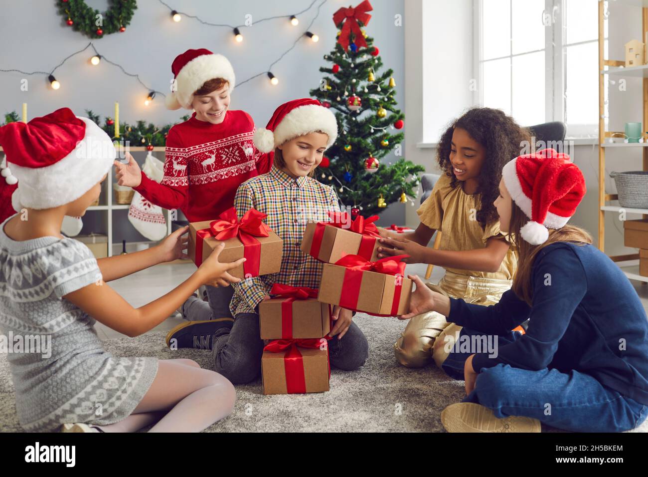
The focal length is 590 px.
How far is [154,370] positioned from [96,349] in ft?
0.48

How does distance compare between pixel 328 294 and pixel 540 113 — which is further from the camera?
pixel 540 113

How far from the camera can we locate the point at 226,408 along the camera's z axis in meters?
1.56

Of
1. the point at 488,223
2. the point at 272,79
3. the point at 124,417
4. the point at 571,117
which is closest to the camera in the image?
the point at 124,417

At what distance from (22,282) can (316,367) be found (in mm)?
838

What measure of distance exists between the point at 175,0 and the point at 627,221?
3543 mm

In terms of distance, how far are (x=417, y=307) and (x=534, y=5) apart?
3.43 metres

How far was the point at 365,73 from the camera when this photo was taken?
12.5 ft

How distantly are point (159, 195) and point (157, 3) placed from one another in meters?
2.93

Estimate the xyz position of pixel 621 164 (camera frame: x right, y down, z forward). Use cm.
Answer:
(186, -46, 370)

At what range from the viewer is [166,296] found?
143cm

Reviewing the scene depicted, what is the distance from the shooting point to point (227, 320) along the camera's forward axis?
2240 millimetres

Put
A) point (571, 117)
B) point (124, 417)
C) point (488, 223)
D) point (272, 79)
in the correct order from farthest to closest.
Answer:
point (272, 79), point (571, 117), point (488, 223), point (124, 417)

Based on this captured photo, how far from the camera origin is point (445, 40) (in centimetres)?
502

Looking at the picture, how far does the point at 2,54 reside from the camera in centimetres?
411

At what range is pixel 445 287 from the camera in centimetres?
212

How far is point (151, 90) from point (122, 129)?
450mm

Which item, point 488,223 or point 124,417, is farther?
point 488,223

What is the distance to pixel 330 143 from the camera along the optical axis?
212 cm

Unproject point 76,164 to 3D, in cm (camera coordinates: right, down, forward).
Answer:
(-53, -16, 127)

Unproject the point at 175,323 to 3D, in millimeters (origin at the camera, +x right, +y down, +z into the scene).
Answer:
(-682, 391, 2723)

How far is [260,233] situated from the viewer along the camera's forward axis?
1681 millimetres

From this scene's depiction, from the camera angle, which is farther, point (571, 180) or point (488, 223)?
point (488, 223)
